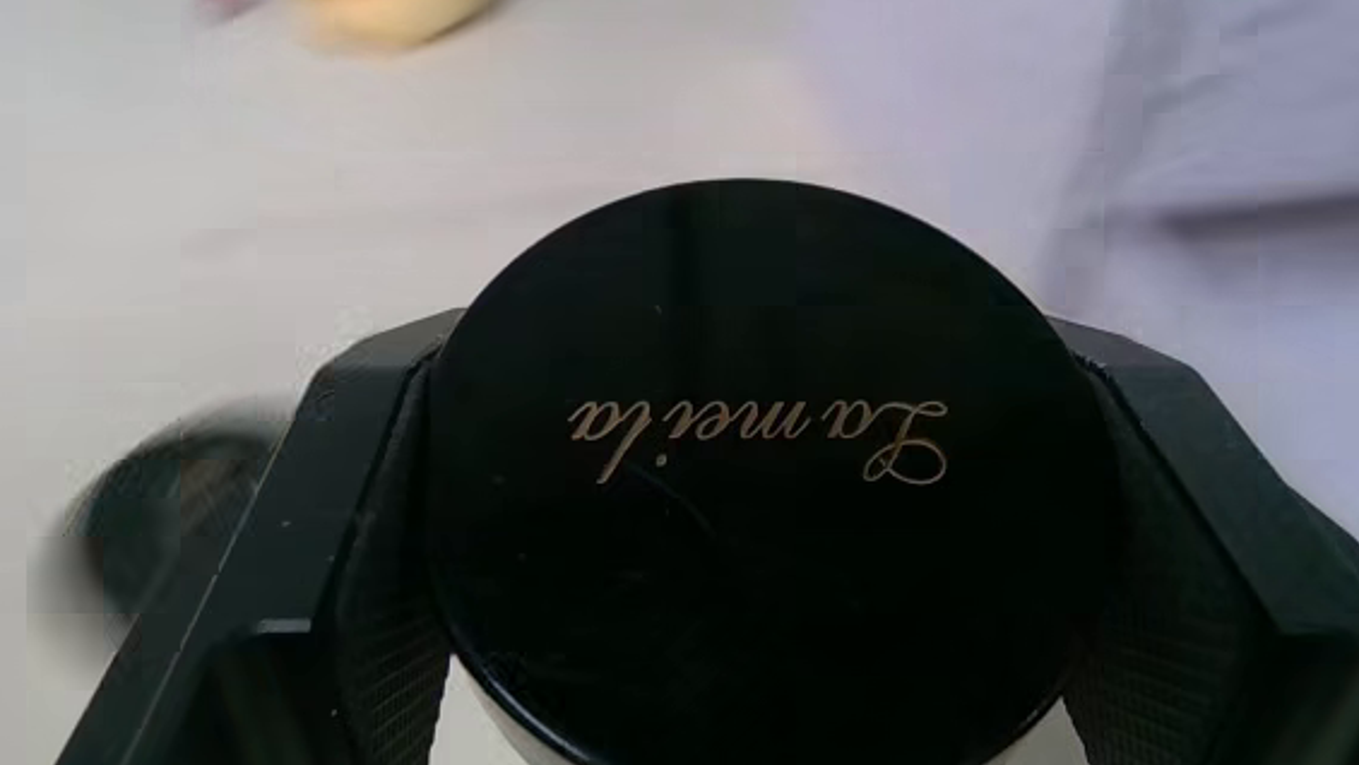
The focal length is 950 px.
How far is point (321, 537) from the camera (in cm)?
6.0
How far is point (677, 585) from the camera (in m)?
0.064
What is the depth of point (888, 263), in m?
0.079
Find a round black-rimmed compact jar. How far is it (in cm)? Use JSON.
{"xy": [773, 484], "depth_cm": 6.8}
